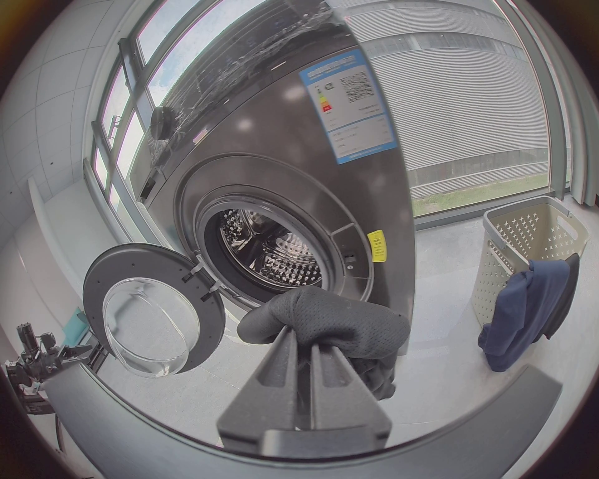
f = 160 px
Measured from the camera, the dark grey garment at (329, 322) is 73 mm away.
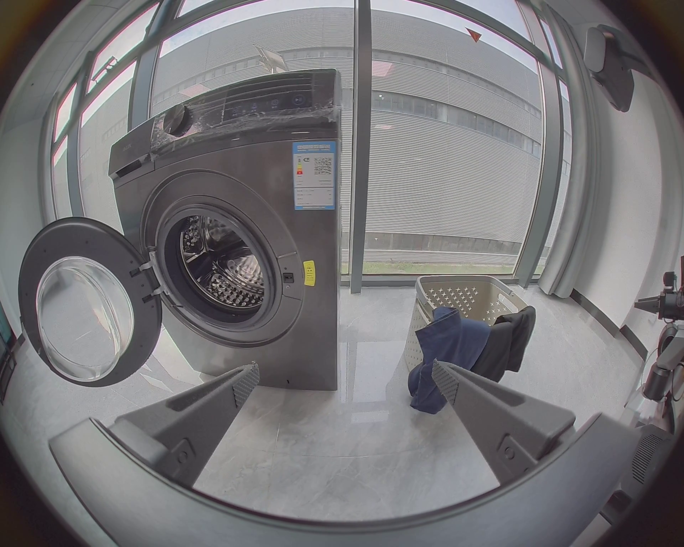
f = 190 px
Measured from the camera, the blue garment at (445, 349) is 383 mm away.
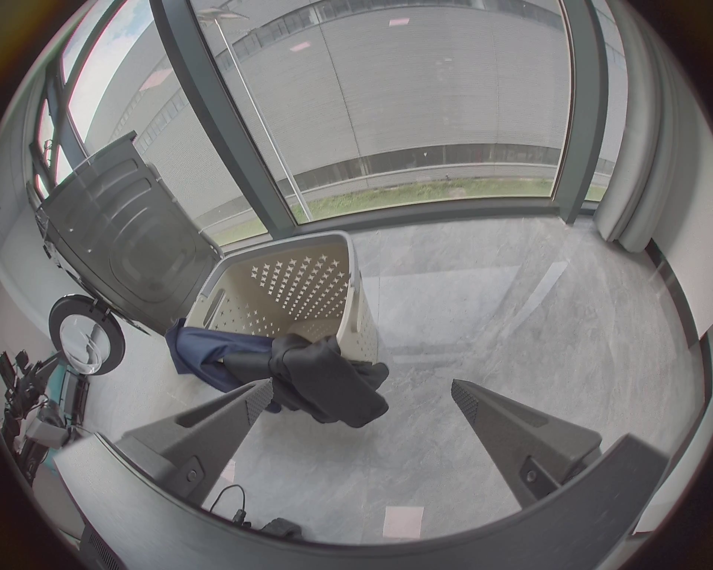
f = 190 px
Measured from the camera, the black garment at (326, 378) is 222 mm away.
